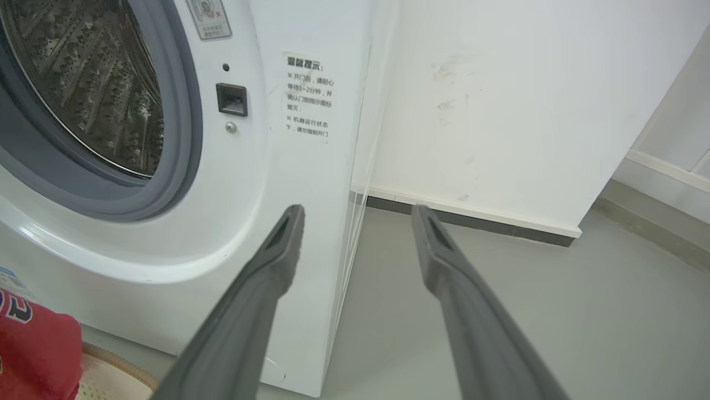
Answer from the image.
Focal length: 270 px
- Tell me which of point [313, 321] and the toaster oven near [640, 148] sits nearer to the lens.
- Not in view.
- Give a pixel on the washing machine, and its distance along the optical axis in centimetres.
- [267, 166], 21.2 cm
